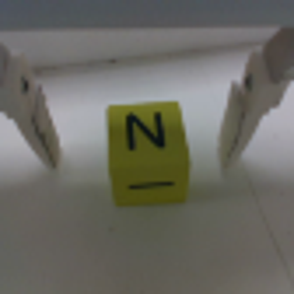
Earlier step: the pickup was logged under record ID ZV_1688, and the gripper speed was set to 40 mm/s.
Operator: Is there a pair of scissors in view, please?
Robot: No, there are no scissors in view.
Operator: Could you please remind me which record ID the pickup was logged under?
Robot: ZV_1688
Operator: Length of the yellow block at x=148, y=152 (longest side) in centimeters? A rough figure will do.
Robot: about 4 cm
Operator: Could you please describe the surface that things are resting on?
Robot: It is a plain, pale, smooth surface that looks white or light grey.
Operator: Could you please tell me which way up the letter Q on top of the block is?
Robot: The letter is an N, not a Q.
